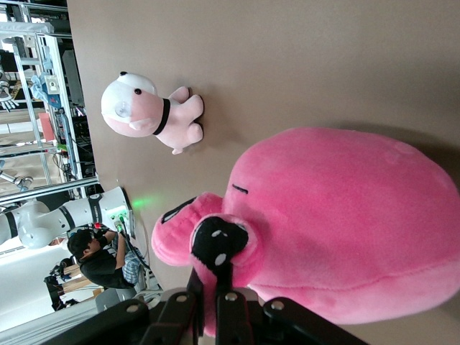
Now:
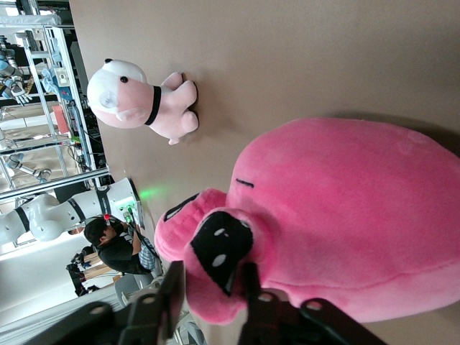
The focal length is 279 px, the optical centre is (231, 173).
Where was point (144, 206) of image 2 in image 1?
[137, 215]
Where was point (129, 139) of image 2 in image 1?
[125, 149]
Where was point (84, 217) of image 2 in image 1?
[74, 225]
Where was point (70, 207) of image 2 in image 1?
[61, 214]
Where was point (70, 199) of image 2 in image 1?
[61, 207]
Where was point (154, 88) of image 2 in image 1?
[164, 100]
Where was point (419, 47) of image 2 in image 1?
[411, 78]
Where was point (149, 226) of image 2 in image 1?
[140, 235]
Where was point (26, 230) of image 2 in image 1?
[12, 236]
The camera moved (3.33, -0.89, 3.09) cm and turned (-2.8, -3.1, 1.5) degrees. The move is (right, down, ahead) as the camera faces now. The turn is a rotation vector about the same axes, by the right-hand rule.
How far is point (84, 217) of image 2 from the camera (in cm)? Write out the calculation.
Same point in image 1: (74, 225)
Lens distortion: small
With the camera's turn undone = (74, 225) rotated by (2.8, 3.1, -1.5) degrees = (96, 213)
Parallax in x = 96 − 84 = 12 px
Pixels from centre = 96 − 231 = -135 px
Depth = (focal length × move right − pixels from centre × move ahead) / parallax = (279 × 3.33 − (-135) × 3.09) / 12 = (929.07 − (-417.15)) / 12 = 1346.22 / 12 = 112.2 cm
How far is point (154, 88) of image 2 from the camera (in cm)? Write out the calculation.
Same point in image 1: (164, 100)
Lens distortion: small
With the camera's turn undone = (164, 100) rotated by (2.8, 3.1, -1.5) degrees = (177, 88)
Parallax in x = 177 − 154 = 23 px
Pixels from centre = 177 − 231 = -54 px
Depth = (focal length × move right − pixels from centre × move ahead) / parallax = (279 × 3.33 − (-54) × 3.09) / 23 = (929.07 − (-166.86)) / 23 = 1095.93 / 23 = 47.6 cm
